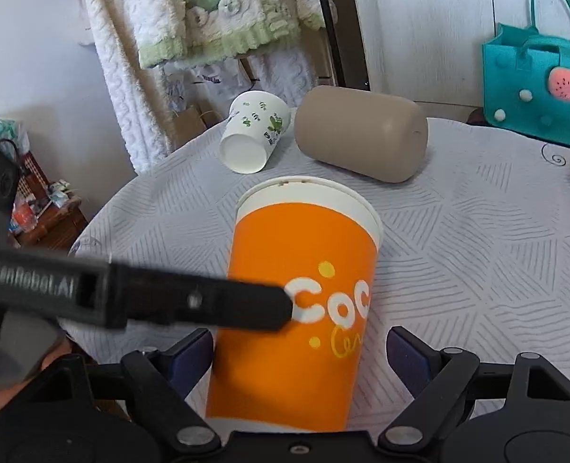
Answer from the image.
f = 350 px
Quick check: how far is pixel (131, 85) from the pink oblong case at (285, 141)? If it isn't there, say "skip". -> skip
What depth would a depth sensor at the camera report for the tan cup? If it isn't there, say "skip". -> 10.8 in.
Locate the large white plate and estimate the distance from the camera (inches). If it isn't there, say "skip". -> skip
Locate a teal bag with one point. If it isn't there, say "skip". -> (550, 89)
